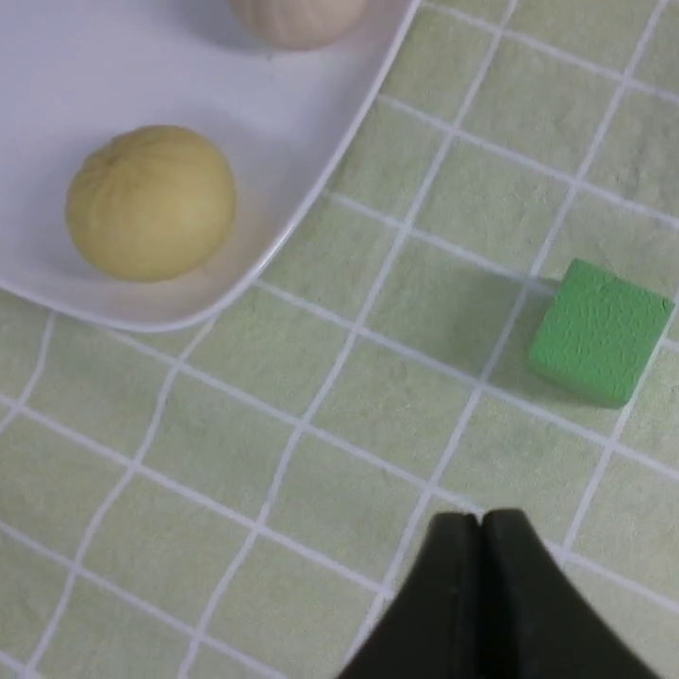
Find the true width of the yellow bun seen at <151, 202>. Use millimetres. Roughly 55mm.
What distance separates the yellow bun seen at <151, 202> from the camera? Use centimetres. Roughly 27.1cm.
